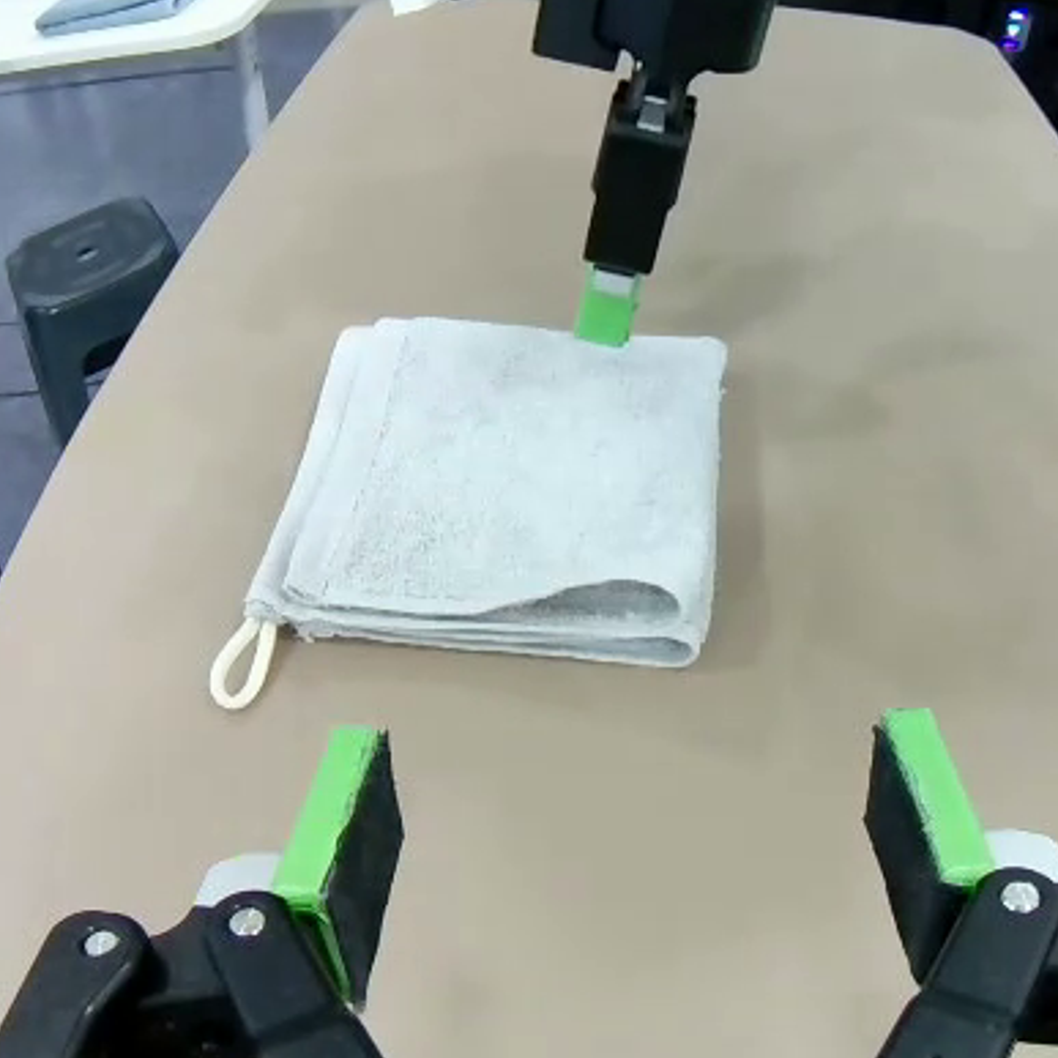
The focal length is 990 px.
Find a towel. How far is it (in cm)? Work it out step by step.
Position in the image: (504, 493)
Edge pixels: (286, 510), (714, 533)
Size in pixels = sqrt((714 - 286)^2 + (533 - 510)^2) = 429 px
Actual size: about 18.1 cm
Depth = focal length * actual size / size in pixels = 990 * 18.1 / 429 = 41.8 cm
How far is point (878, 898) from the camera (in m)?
0.304
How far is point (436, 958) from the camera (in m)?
0.286
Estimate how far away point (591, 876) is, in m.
0.308
